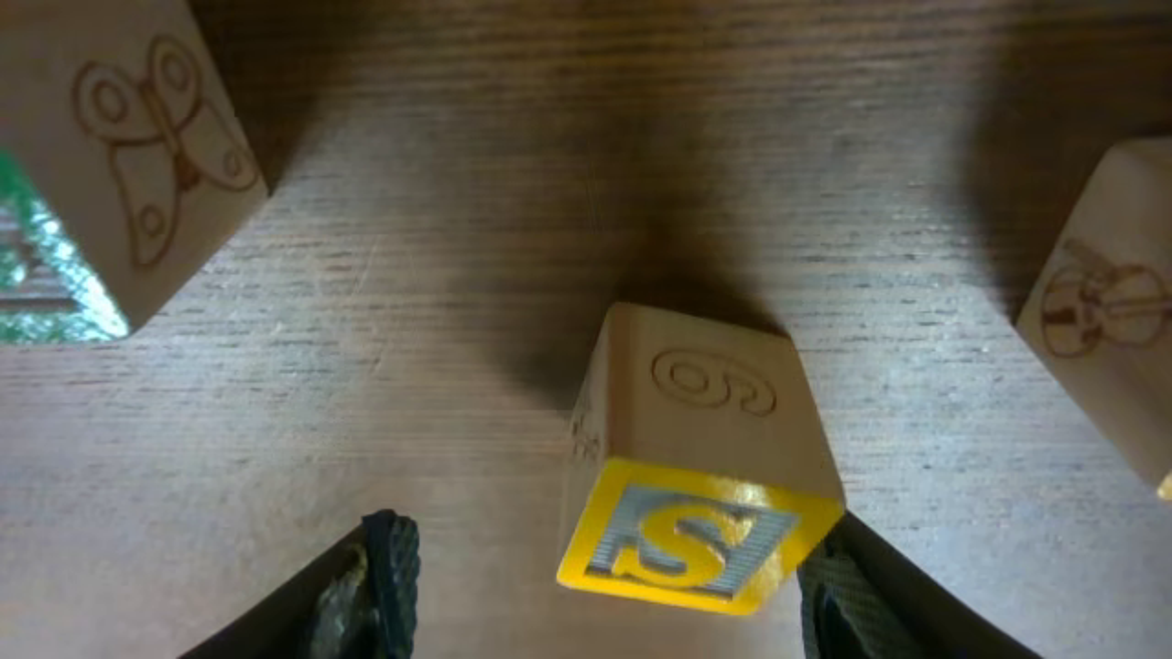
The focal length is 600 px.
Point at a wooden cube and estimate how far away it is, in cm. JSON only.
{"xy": [705, 500], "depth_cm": 7.3}
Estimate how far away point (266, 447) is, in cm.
12.3
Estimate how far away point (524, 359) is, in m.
0.10
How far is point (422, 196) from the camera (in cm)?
8.5
